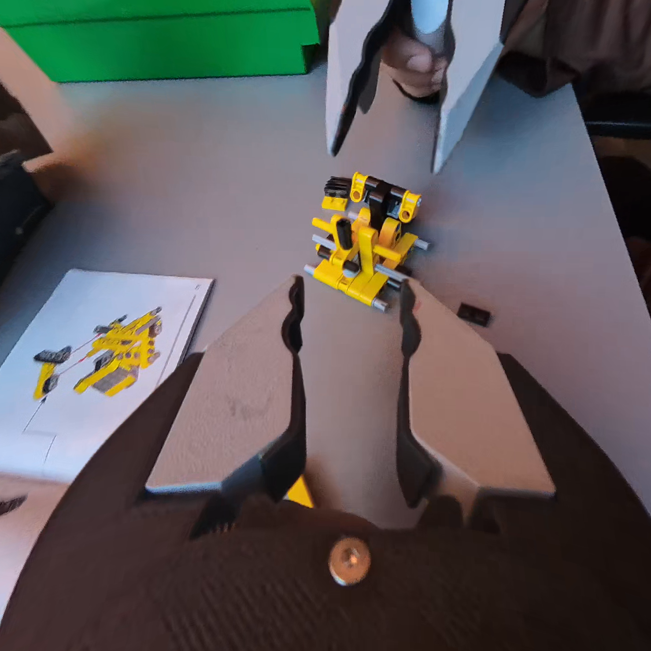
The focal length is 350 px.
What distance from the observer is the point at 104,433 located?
0.618 feet

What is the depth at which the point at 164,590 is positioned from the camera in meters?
0.050

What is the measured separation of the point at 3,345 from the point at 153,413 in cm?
21.4

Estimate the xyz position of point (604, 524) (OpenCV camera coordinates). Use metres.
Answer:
(0.045, 0.032, 0.055)

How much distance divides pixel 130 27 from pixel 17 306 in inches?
9.81

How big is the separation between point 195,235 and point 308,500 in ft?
0.597

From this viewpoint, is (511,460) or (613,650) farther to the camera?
(511,460)

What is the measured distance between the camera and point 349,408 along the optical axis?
177mm

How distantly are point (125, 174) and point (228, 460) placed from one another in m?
0.295

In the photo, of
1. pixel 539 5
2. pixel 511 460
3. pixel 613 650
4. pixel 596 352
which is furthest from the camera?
pixel 539 5

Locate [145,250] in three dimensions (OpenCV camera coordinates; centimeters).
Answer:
(-11.9, -5.1, 24.7)

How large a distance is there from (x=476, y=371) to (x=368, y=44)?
0.181m

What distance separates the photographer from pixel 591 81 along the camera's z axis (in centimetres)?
26.5

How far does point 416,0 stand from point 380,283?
6.33 inches

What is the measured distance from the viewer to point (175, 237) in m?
0.249

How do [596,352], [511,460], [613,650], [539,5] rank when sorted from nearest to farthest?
[613,650] → [511,460] → [596,352] → [539,5]

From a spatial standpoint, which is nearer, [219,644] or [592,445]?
[219,644]

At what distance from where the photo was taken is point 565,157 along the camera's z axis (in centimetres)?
22.6

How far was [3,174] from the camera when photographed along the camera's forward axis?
9.25 inches

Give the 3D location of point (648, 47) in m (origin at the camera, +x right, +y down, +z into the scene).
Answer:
(0.236, -0.203, 0.233)

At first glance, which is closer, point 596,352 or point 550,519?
point 550,519

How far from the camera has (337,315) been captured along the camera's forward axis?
0.659 ft

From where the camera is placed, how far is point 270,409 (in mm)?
79
